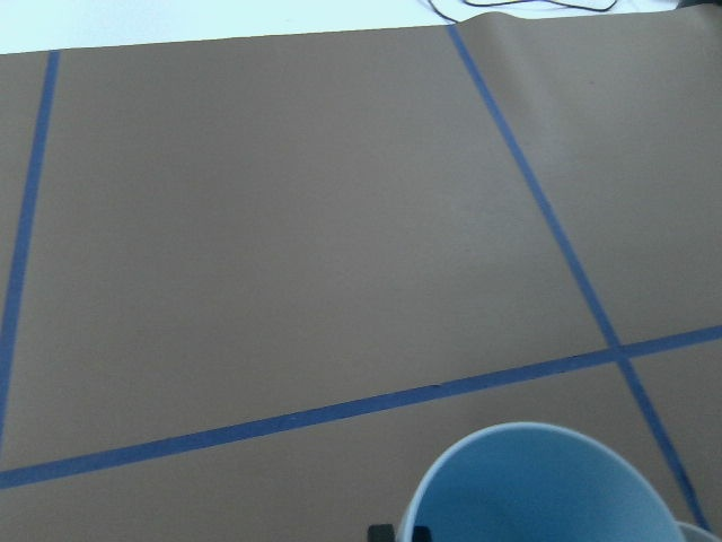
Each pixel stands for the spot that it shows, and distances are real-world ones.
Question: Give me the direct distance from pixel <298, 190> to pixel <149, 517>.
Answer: 26.5 centimetres

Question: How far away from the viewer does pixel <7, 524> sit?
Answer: 28.5 centimetres

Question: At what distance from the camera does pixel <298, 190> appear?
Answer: 44.6 centimetres

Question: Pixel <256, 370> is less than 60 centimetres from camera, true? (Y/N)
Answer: Y

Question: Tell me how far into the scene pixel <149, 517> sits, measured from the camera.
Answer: 30.0 centimetres

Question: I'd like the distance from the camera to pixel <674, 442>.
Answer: 38.3 centimetres

